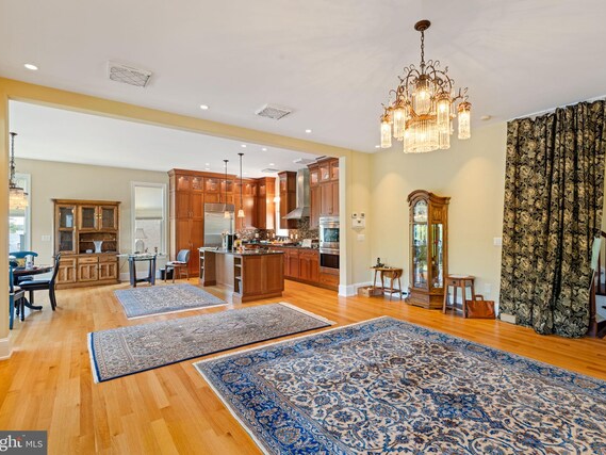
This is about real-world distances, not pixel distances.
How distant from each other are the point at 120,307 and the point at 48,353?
6.82 feet

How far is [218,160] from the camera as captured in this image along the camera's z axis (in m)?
7.96

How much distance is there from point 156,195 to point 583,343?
9.77m

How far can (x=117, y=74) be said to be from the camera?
336cm

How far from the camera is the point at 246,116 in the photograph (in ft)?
15.2

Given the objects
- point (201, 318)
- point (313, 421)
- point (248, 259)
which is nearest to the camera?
point (313, 421)

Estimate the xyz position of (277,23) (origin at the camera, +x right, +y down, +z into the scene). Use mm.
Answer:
(-201, -1631, 2546)

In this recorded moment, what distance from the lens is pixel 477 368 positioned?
2987 mm

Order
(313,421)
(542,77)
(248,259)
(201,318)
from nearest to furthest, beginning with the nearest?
(313,421), (542,77), (201,318), (248,259)

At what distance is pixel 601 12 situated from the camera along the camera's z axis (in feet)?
7.50

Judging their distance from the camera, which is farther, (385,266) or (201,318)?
(385,266)

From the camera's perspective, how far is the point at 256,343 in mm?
3773

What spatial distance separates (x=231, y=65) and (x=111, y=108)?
6.22 feet

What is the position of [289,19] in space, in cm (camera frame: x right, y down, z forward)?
(-10, -163, 249)

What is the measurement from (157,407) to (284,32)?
10.4ft

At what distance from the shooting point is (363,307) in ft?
18.0

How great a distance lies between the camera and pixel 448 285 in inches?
200

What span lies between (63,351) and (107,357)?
66 centimetres

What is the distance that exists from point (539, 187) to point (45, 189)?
33.4ft

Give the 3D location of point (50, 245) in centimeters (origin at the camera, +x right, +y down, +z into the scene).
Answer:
(-613, 44, 794)

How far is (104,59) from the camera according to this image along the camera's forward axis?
3101mm

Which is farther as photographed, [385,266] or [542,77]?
[385,266]

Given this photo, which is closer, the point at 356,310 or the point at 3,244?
the point at 3,244
